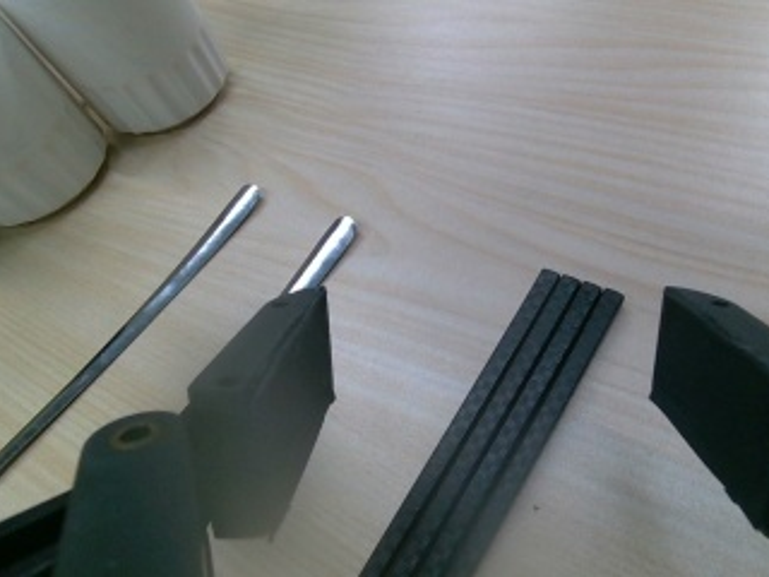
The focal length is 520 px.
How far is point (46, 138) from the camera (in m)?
0.20
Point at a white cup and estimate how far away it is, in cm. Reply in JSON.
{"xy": [22, 145], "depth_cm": 19.0}
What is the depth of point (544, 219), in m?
0.17
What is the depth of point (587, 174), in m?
0.18
